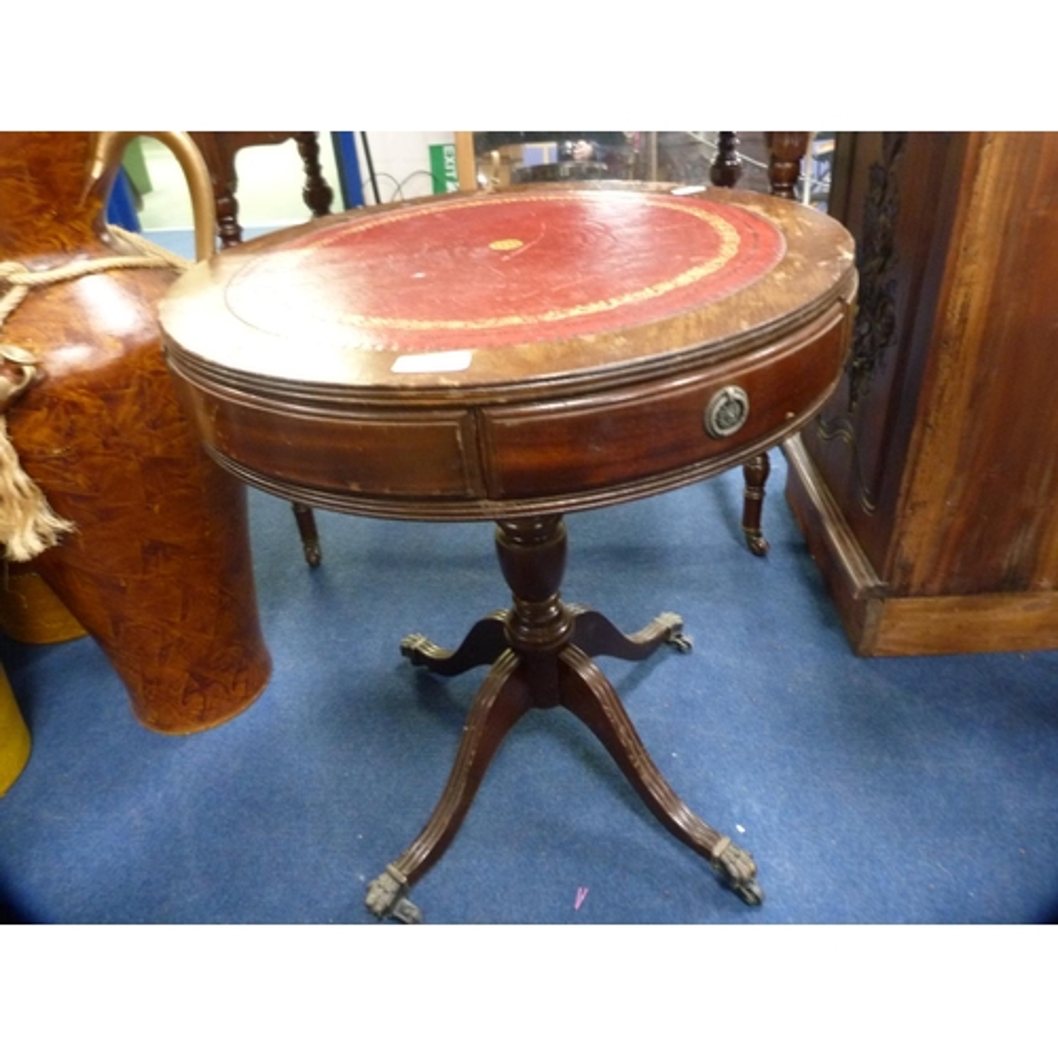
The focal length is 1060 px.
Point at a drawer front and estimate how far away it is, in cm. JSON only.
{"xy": [661, 420], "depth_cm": 73.6}
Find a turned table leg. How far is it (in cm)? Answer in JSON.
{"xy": [544, 680], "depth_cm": 119.6}
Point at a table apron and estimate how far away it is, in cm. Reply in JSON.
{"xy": [519, 436], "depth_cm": 72.1}
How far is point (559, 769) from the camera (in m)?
1.284
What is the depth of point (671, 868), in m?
1.153
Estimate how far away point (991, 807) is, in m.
1.191
